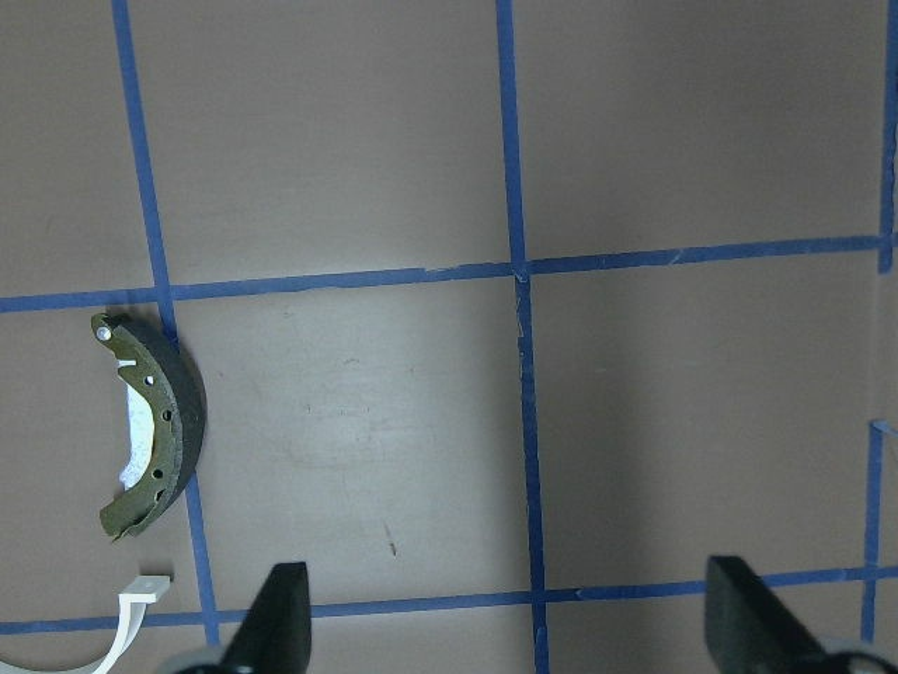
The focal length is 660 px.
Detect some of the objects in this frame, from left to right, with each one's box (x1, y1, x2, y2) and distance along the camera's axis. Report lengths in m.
1. white strap: [0, 576, 170, 674]; 0.461 m
2. dark curved brake shoe: [91, 313, 205, 539]; 0.422 m

